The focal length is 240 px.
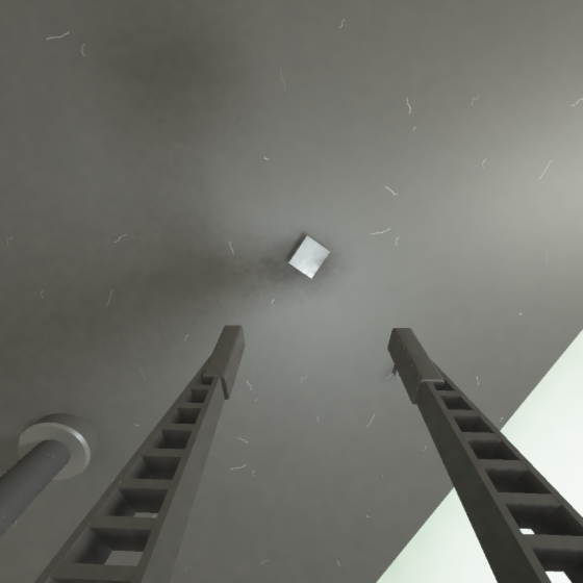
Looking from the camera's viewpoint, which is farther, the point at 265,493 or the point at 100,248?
the point at 265,493

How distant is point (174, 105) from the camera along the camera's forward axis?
10.07 inches

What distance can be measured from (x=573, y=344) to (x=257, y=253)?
58.3 cm

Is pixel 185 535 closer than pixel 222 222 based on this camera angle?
No

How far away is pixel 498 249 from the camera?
1.005 ft

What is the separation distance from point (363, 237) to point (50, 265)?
374 millimetres

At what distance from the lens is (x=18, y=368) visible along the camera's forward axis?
12.16 inches

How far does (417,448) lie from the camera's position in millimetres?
367

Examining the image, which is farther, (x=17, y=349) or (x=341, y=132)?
(x=17, y=349)

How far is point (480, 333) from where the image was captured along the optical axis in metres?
0.33

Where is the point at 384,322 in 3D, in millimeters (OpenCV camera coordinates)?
(124, 41, 320)

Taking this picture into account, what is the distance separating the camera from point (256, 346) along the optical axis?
1.045 ft

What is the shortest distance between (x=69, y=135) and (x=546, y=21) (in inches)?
20.51

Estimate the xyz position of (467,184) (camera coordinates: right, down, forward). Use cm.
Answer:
(21.0, -12.7, 28.8)

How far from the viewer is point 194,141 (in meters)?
0.26

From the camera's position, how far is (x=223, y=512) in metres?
0.38

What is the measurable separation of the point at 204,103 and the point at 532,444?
710 millimetres
